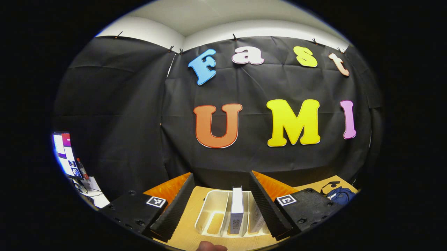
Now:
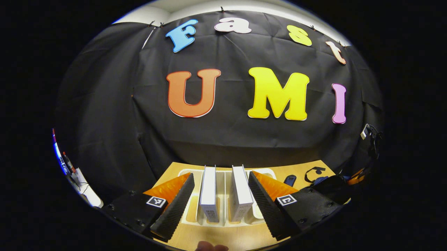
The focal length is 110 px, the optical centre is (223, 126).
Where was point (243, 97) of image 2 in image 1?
[263, 128]
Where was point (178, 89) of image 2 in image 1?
[204, 122]
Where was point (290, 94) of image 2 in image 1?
[303, 121]
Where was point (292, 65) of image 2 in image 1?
[303, 92]
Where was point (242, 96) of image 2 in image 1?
[262, 127]
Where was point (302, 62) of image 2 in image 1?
[311, 87]
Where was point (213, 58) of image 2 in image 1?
[235, 92]
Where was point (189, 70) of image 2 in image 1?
[213, 105]
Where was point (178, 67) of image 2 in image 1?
[203, 101]
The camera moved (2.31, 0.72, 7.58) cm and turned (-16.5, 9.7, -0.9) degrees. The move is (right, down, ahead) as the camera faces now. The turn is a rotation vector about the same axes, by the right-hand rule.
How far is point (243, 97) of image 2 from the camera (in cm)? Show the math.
Match in image 1: (263, 128)
Lens distortion: too large to triangulate
Depth ≈ 51.8 cm
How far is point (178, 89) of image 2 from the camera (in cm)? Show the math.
Match in image 1: (204, 122)
Lens distortion: too large to triangulate
Depth ≈ 52.8 cm
